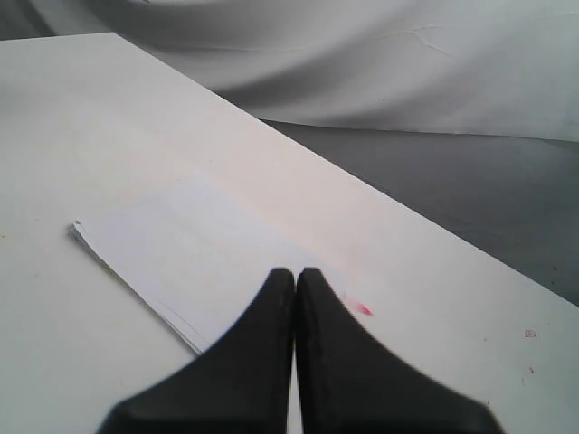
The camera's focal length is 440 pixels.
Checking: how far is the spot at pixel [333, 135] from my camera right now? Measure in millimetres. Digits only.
1189
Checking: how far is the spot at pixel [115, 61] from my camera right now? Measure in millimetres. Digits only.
1015
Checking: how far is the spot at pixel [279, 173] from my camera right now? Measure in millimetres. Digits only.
811
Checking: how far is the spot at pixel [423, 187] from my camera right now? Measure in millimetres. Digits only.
1107
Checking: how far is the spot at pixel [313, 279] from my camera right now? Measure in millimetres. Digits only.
109
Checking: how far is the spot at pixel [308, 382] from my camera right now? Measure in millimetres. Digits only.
79
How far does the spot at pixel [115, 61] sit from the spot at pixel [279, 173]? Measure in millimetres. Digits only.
501
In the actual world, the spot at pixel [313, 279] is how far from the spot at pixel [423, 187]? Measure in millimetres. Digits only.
1052
